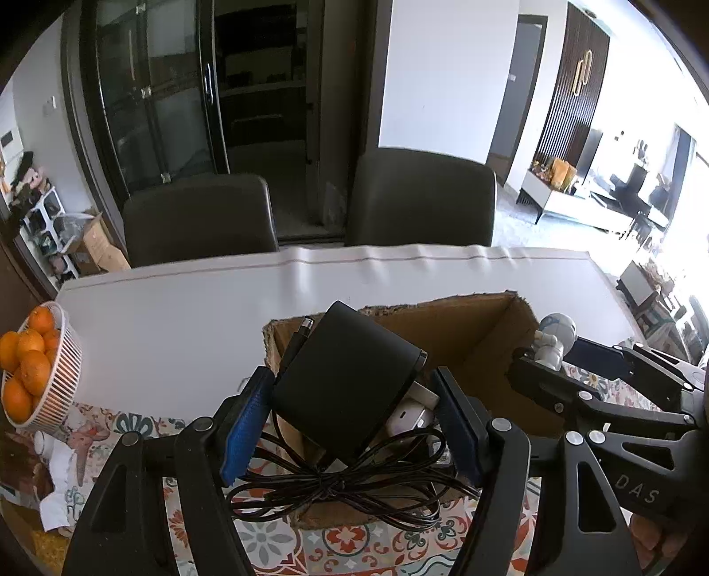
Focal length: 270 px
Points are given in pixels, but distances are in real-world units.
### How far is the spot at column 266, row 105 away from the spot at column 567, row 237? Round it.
Roughly 131 inches

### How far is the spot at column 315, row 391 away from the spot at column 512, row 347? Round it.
Roughly 9 inches

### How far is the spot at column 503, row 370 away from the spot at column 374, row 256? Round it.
Roughly 11 inches

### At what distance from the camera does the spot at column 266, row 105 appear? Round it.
Roughly 88 inches

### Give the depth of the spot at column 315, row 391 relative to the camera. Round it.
Roughly 4 inches

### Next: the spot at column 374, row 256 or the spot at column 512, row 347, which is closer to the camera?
The spot at column 512, row 347

